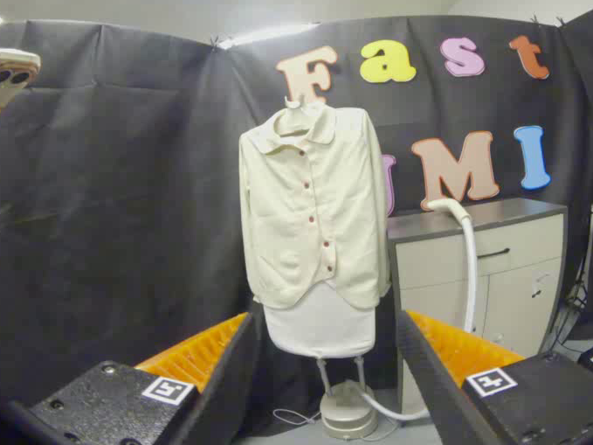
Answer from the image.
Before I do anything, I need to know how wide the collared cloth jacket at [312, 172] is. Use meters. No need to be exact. 0.42 meters
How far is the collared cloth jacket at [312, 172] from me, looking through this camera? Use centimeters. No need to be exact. 77 centimeters
